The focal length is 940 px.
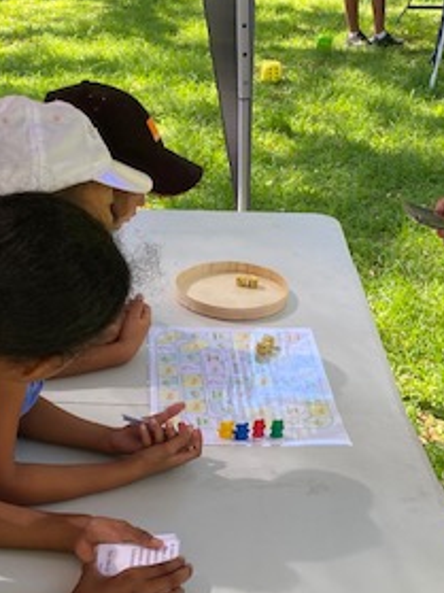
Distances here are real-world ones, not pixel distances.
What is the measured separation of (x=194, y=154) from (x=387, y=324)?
6.72 ft

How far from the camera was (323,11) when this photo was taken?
8991mm

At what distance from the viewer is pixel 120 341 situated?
5.84ft

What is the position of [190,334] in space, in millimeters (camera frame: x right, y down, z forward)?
(-63, 78, 1892)

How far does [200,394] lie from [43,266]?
65 centimetres

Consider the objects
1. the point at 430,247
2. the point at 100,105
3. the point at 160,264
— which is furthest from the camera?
the point at 430,247

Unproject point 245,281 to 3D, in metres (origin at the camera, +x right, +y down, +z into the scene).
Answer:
(0.05, -0.03, 2.08)

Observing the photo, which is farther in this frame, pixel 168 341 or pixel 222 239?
pixel 222 239

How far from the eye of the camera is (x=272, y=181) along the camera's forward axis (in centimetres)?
490

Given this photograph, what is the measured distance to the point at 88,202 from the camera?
5.03 feet

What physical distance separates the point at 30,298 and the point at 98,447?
49 cm

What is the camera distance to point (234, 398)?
1662mm

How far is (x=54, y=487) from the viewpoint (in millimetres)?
1368

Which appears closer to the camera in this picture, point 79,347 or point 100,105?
point 79,347

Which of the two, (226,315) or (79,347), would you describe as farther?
(226,315)

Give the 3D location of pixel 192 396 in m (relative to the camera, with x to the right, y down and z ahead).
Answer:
(-0.05, 0.18, 1.67)

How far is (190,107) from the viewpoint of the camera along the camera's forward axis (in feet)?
19.8

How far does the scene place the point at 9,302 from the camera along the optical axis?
107 centimetres

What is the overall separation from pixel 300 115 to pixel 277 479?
4666 mm

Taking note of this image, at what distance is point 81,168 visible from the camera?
4.91 ft

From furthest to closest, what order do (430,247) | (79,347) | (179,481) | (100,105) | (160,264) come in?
(430,247)
(160,264)
(100,105)
(179,481)
(79,347)

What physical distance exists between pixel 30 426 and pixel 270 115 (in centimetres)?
454

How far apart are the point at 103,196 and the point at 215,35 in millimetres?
1186
